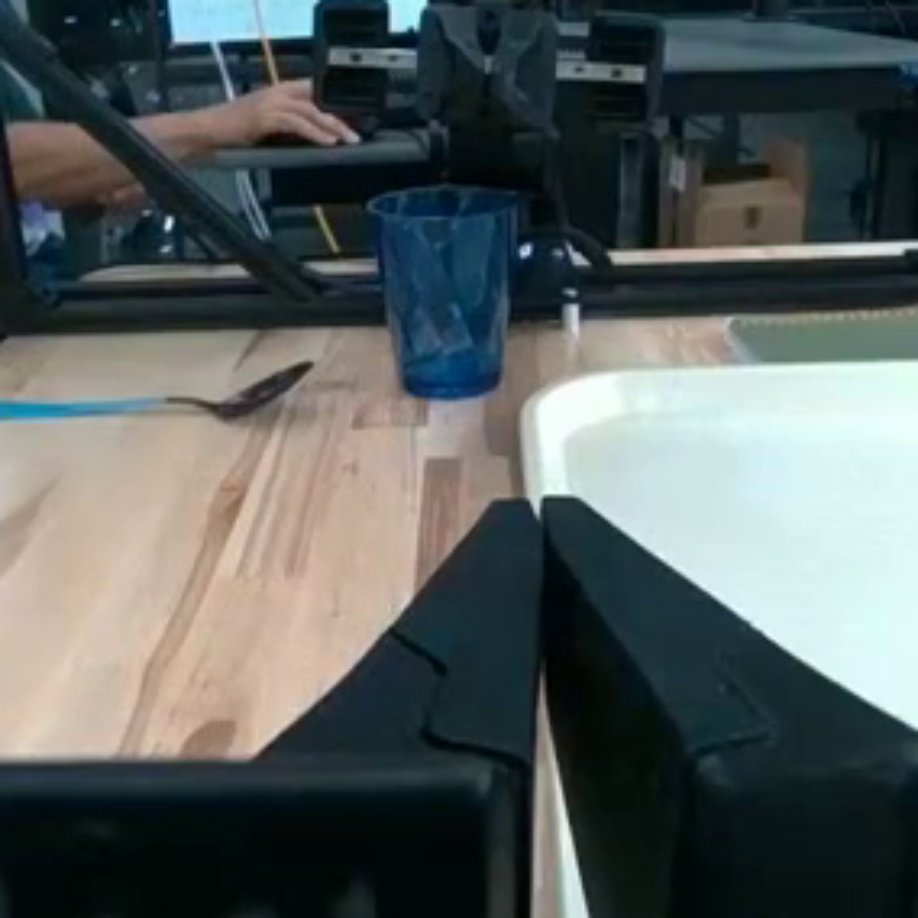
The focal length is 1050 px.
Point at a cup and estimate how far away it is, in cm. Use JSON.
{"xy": [444, 224], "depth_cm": 58.0}
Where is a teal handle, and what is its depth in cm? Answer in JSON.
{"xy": [14, 408], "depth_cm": 63.1}
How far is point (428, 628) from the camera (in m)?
0.07
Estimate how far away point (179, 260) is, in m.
0.90
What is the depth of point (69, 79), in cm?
70.1
